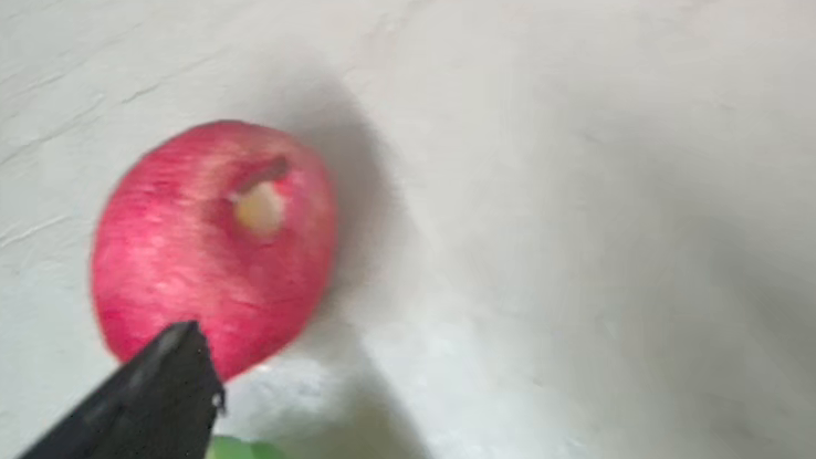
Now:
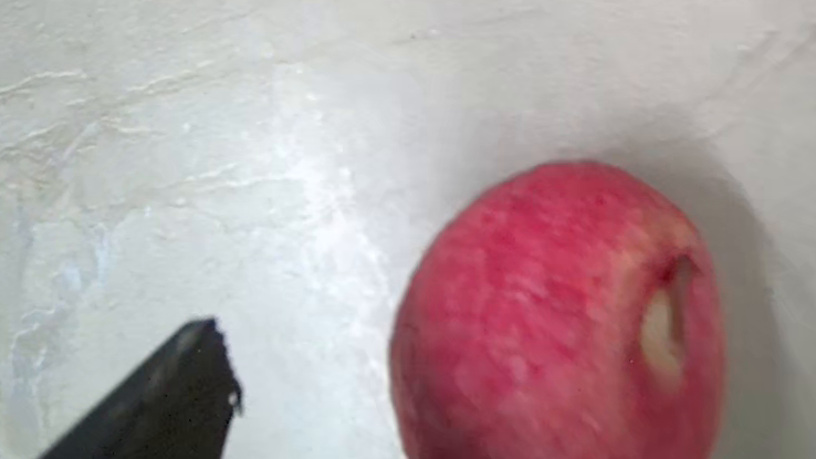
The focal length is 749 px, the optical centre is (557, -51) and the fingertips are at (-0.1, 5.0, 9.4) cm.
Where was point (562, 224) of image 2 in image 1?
[173, 151]
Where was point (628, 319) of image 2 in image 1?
[213, 192]
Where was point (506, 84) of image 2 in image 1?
[209, 105]
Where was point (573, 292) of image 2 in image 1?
[171, 184]
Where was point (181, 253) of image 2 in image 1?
out of view
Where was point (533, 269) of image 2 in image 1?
[148, 180]
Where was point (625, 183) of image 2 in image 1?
[244, 126]
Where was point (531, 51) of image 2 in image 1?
[224, 77]
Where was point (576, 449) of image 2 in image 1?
[174, 272]
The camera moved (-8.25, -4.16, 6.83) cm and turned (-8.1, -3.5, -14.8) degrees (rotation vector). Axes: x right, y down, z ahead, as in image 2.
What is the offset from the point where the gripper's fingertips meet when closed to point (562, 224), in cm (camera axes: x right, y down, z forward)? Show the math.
In image 1: (173, 151)
Lens distortion: small
Corrected for the turn = (173, 151) rotated by (8.1, 3.5, 14.8) degrees = (212, -55)
Shift in x = 212 - 562 = -350 px
Pixels from centre = 212 - 557 = -345 px
Depth = (focal length · move right - pixels from centre · move ahead) / shift = (749 · (-8.25) - (-345) · 6.83) / (-350) = (-6179.25 - (-2356.35)) / (-350) = -3822.9 / (-350) = 10.9 cm
Right of the camera ≈ 0.1 cm
Down from the camera ≈ 3.8 cm
Offset = (right, down, depth) - fingertips = (0.1, 3.8, 10.9) - (-0.1, 5.0, 9.4) = (0.2, -1.2, 1.5) cm
Would the fingertips close on that exact spot? no
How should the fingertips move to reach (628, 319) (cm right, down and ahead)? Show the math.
In image 1: (213, 192)
Lens distortion: small
Corrected for the turn = (213, 192) rotated by (8.1, 3.5, 14.8) degrees = (240, -8)
Shift in x = 240 - 628 = -388 px
Pixels from centre = 240 - 557 = -317 px
Depth = (focal length · move right - pixels from centre · move ahead) / shift = (749 · (-8.25) - (-317) · 6.83) / (-388) = (-6179.25 - (-2165.11)) / (-388) = -4014.14 / (-388) = 10.3 cm
Right of the camera ≈ 1.0 cm
Down from the camera ≈ 4.8 cm
Offset = (right, down, depth) - fingertips = (1.0, 4.8, 10.3) - (-0.1, 5.0, 9.4) = (1.1, -0.2, 0.9) cm
Would the fingertips close on that exact spot? maybe
